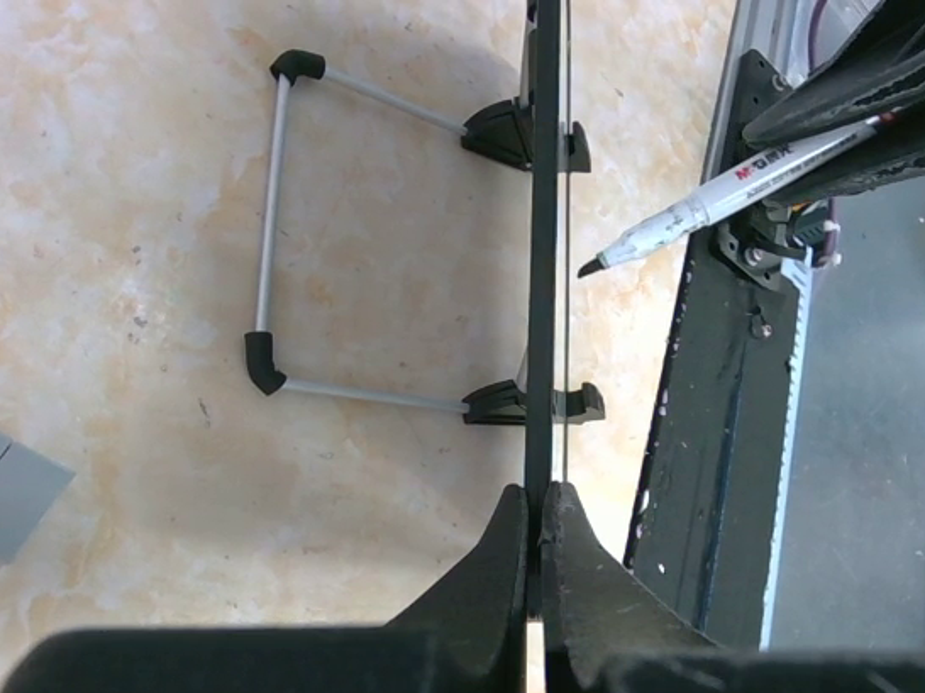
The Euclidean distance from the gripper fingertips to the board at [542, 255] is 0.054 metres.
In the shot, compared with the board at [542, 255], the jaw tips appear lower.
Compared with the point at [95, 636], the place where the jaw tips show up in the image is higher.
